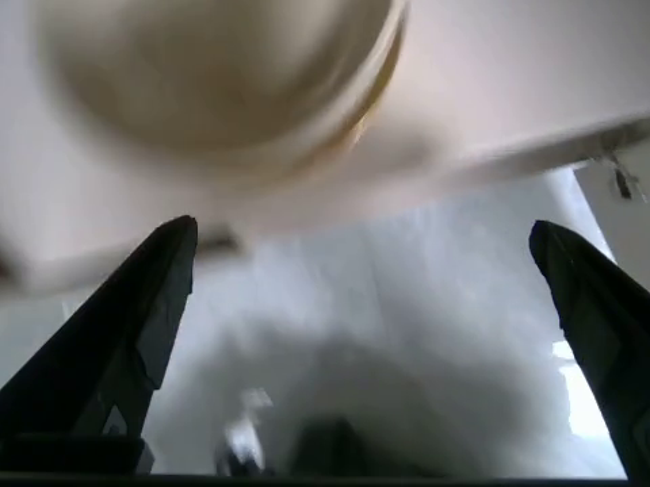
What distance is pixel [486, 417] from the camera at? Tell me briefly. The depth is 593 millimeters.
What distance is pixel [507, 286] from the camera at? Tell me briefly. The depth is 565 millimeters.
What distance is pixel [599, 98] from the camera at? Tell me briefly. The depth is 187 millimeters.
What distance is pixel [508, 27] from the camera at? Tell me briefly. The depth is 195 millimeters.
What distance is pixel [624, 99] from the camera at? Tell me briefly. The depth is 185 millimeters.
